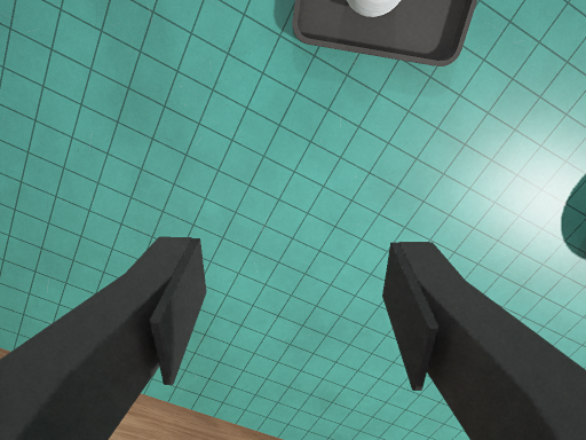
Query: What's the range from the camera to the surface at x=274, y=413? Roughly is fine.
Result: 42 cm
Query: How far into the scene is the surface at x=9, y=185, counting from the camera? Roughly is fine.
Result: 30 cm
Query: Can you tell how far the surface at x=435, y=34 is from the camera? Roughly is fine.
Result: 25 cm
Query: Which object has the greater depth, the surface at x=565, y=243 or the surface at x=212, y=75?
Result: The surface at x=565, y=243
